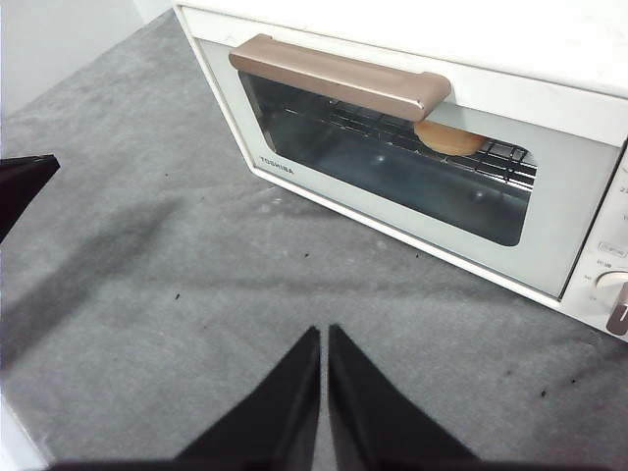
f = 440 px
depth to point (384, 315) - 351 mm
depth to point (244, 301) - 384 mm
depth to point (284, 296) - 380 mm
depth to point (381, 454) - 67 mm
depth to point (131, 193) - 501 mm
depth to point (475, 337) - 327 mm
